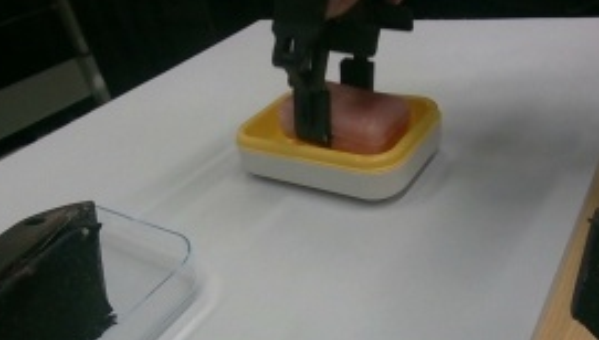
For the log: distance between the tray at (149,272) and the point at (476,221)? Answer in a sentence.
I'd say 7.7 in.
